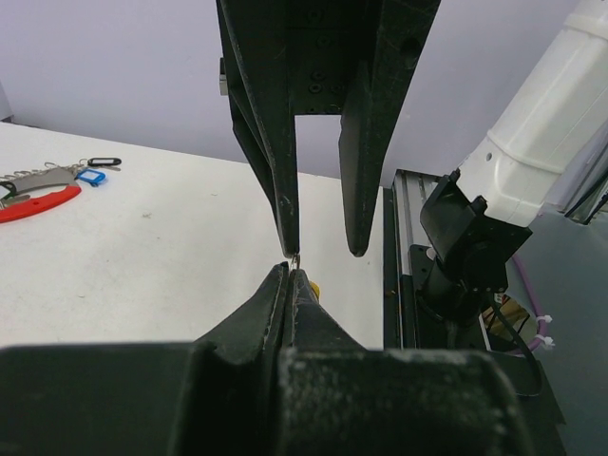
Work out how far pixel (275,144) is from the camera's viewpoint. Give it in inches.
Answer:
5.3
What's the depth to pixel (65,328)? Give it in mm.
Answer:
351
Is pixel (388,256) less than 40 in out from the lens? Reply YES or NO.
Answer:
YES
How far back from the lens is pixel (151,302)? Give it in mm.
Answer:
386
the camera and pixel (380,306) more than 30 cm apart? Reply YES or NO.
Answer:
YES
